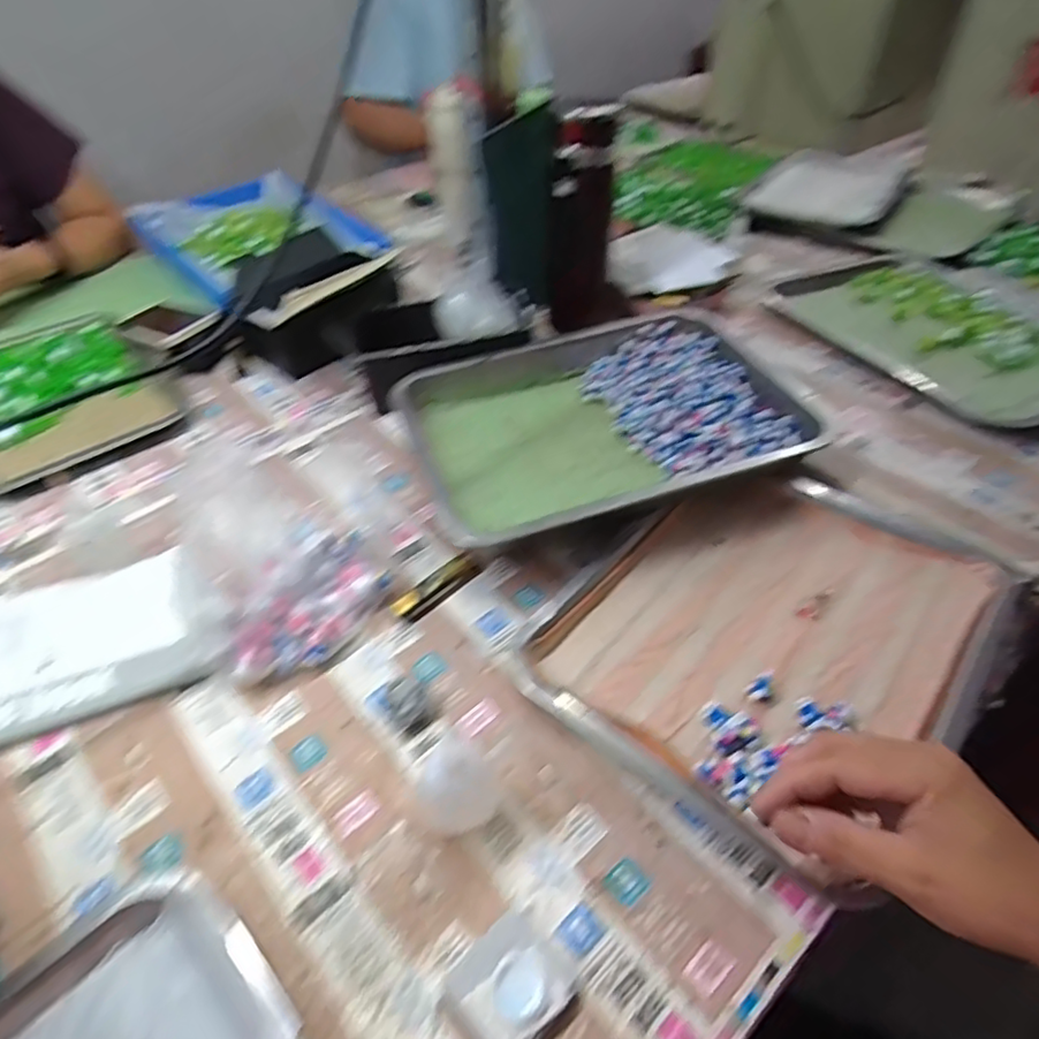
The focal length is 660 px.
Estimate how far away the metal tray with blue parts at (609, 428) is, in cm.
62.8
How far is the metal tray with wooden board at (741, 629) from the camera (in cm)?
48.3
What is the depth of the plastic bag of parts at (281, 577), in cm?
48.7
